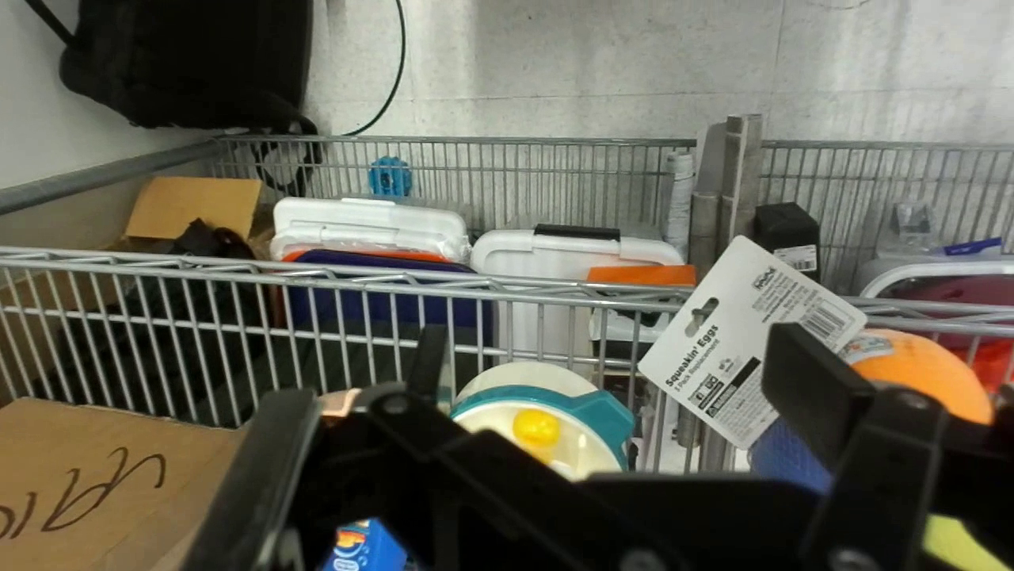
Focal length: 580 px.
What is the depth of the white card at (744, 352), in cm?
32.5
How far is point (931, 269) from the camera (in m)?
0.741
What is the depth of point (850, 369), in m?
0.131
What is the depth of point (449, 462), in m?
0.090
